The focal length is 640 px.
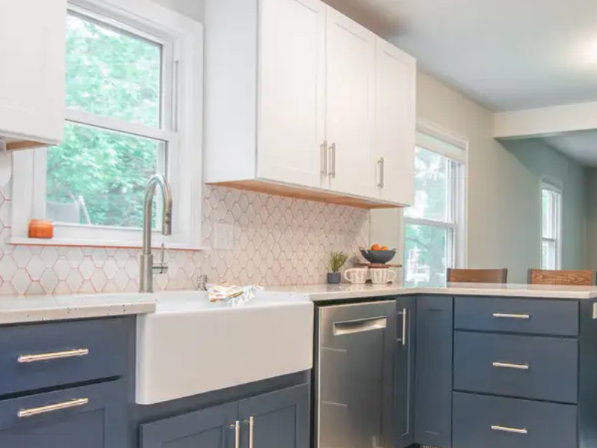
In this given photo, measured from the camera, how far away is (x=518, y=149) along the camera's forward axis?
250 inches

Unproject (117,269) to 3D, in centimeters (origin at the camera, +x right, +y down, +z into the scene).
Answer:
(-69, 18, 263)

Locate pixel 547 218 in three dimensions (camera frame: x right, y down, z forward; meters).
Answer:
(3.00, -0.07, 7.35)

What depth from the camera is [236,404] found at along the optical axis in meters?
2.18

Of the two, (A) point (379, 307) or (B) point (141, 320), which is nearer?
(B) point (141, 320)

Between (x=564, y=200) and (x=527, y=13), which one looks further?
(x=564, y=200)

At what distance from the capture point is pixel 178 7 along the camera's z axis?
2.97 meters

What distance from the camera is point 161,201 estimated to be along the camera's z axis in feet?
8.94

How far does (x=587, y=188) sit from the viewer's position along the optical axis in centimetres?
868

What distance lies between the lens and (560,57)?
4.26m

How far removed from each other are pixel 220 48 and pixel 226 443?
1.74 meters

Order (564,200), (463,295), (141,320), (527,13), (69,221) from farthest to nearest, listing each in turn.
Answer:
(564,200) > (527,13) > (463,295) > (69,221) > (141,320)

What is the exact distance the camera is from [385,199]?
367 centimetres

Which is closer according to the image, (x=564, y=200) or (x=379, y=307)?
(x=379, y=307)

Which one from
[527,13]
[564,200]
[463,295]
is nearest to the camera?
[463,295]

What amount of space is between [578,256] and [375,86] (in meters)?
6.06

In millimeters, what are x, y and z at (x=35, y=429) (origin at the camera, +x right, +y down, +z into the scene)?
(-640, 512, 1675)

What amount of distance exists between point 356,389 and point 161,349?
3.62 feet

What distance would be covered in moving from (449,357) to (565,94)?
10.3 feet

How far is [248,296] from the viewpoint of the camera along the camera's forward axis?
2.48 meters

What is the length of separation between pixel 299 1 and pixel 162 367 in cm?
190

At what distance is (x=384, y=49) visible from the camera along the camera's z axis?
12.1 ft

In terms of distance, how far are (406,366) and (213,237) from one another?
111 centimetres
